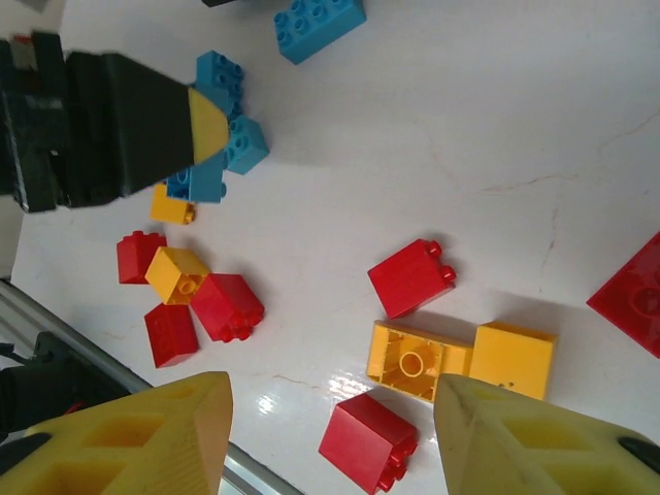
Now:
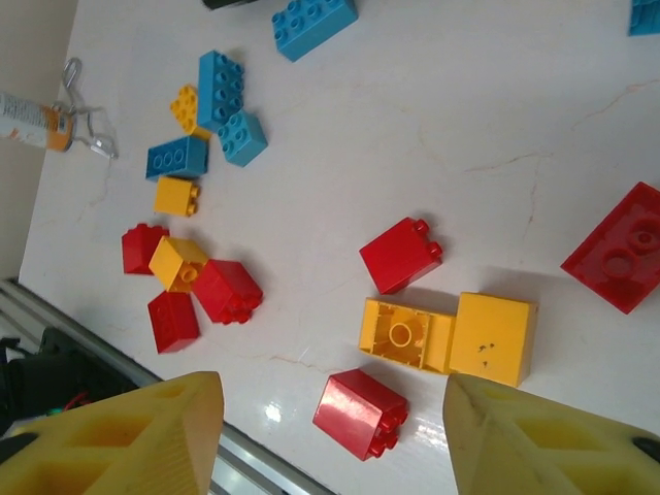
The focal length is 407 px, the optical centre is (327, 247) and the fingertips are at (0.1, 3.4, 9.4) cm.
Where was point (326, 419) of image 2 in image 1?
[333, 448]
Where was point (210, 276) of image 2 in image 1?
[210, 291]
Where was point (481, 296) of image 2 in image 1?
[500, 331]
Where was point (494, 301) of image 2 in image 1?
[514, 337]
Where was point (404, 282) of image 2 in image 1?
[415, 307]
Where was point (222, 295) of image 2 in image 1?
[222, 311]
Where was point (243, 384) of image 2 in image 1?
[245, 401]
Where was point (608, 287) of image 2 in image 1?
[636, 325]
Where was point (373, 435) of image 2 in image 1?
[383, 469]
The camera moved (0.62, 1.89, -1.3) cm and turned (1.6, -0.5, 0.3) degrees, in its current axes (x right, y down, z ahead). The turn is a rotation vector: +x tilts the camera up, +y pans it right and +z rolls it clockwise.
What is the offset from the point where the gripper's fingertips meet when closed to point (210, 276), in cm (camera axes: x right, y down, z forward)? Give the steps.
Same point in image 1: (210, 291)
Lens distortion: small
Without the rotation = (210, 291) rotated by (-1.6, 0.5, -0.3) degrees = (214, 303)
Shift in y = 303 - 276 = 27 px
Pixels from centre = 303 - 247 = 56 px
Depth = (focal length * move down - pixels from centre * move ahead) / shift = (407 * 1.89 - 56 * (-1.3)) / 27 = (769.23 - (-72.8)) / 27 = 842.03 / 27 = 31.2 cm
Right of the camera = (x - centre x) * depth / focal length = (210 - 327) * 31.2 / 407 = -9.0 cm
Down from the camera = (y - centre y) * depth / focal length = (276 - 247) * 31.2 / 407 = 2.2 cm
From the fingertips = (right, down, depth) - fingertips = (-9.0, 2.2, 31.2) - (0.1, 3.4, 9.4) = (-9.1, -1.2, 21.8) cm
Between the fingers? no
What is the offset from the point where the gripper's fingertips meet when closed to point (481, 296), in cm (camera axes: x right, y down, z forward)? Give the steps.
Same point in image 1: (500, 331)
Lens distortion: small
Without the rotation = (500, 331) rotated by (-1.6, 0.5, -0.3) degrees = (506, 342)
Shift in y = 342 - 296 = 46 px
Pixels from centre = 342 - 247 = 95 px
Depth = (focal length * move down - pixels from centre * move ahead) / shift = (407 * 1.89 - 95 * (-1.3)) / 46 = (769.23 - (-123.5)) / 46 = 892.73 / 46 = 19.4 cm
Right of the camera = (x - centre x) * depth / focal length = (481 - 327) * 19.4 / 407 = 7.3 cm
Down from the camera = (y - centre y) * depth / focal length = (296 - 247) * 19.4 / 407 = 2.3 cm
From the fingertips = (right, down, depth) - fingertips = (7.3, 2.3, 19.4) - (0.1, 3.4, 9.4) = (7.2, -1.1, 10.0) cm
Between the fingers? no
